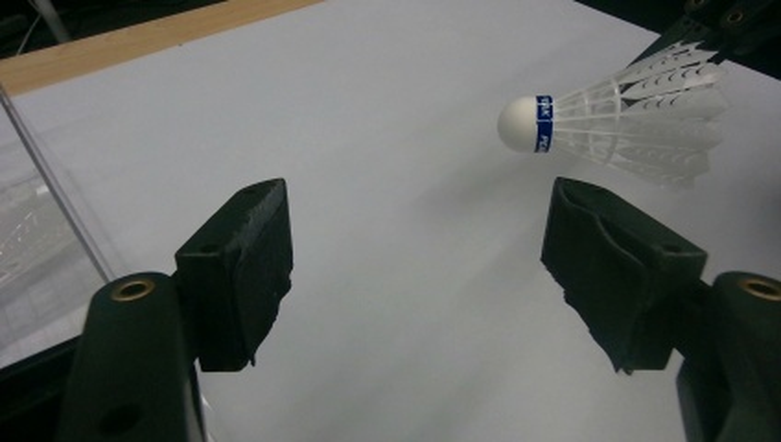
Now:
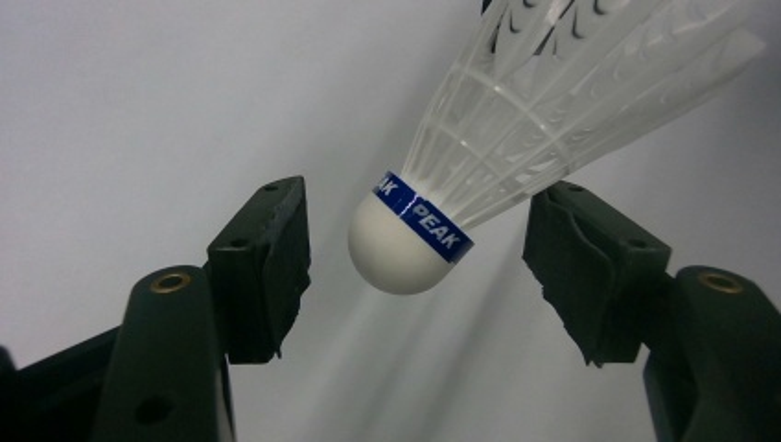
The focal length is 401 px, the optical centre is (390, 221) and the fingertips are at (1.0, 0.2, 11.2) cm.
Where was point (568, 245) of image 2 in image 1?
[594, 249]
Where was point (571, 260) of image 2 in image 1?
[598, 264]
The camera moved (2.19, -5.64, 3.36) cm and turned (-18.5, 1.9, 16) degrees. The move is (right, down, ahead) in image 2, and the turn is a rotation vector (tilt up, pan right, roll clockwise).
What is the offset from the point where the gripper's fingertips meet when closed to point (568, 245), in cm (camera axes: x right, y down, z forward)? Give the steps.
Same point in image 1: (594, 249)
Lens distortion: small
Corrected for the turn = (594, 249) rotated by (18.5, -1.9, -16) degrees = (569, 61)
Shift in y = 61 - 245 = -184 px
Pixels from centre = 61 - 221 = -160 px
Depth = (focal length · move down - pixels from centre · move ahead) / shift = (401 · (-5.64) - (-160) · 3.36) / (-184) = (-2261.64 - (-537.6)) / (-184) = -1724.04 / (-184) = 9.4 cm
Right of the camera = (x - centre x) · depth / focal length = (568 - 390) · 9.4 / 401 = 4.2 cm
Down from the camera = (y - centre y) · depth / focal length = (245 - 221) · 9.4 / 401 = 0.6 cm
From the fingertips = (right, down, depth) - fingertips = (4.2, 0.6, 9.4) - (1.0, 0.2, 11.2) = (3.2, 0.4, -1.8) cm
Between the fingers? maybe
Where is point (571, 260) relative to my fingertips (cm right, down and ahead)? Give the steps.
Same point in image 1: (598, 264)
Lens distortion: small
Corrected for the turn = (598, 264) rotated by (18.5, -1.9, -16) degrees = (575, 75)
Shift in y = 75 - 260 = -185 px
Pixels from centre = 75 - 221 = -146 px
Depth = (focal length · move down - pixels from centre · move ahead) / shift = (401 · (-5.64) - (-146) · 3.36) / (-185) = (-2261.64 - (-490.56)) / (-185) = -1771.08 / (-185) = 9.6 cm
Right of the camera = (x - centre x) · depth / focal length = (571 - 390) · 9.6 / 401 = 4.3 cm
Down from the camera = (y - centre y) · depth / focal length = (260 - 221) · 9.6 / 401 = 0.9 cm
From the fingertips = (right, down, depth) - fingertips = (4.3, 0.9, 9.6) - (1.0, 0.2, 11.2) = (3.3, 0.7, -1.6) cm
Between the fingers? maybe
